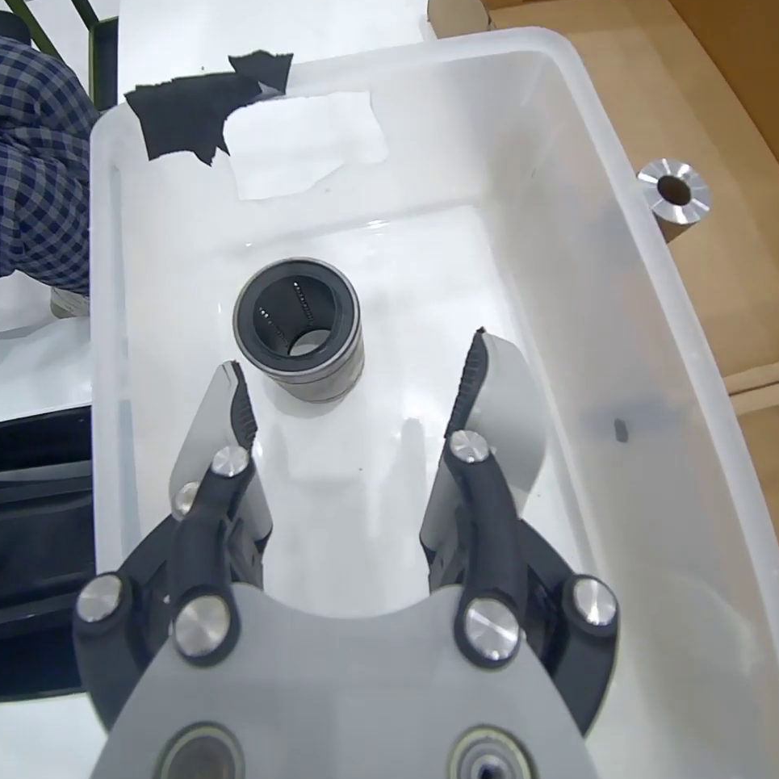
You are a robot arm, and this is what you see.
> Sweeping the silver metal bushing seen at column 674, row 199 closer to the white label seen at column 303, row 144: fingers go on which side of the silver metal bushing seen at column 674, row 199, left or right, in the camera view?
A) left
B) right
B)
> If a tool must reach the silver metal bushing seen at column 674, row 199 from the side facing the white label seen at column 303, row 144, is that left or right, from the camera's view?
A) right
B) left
B)
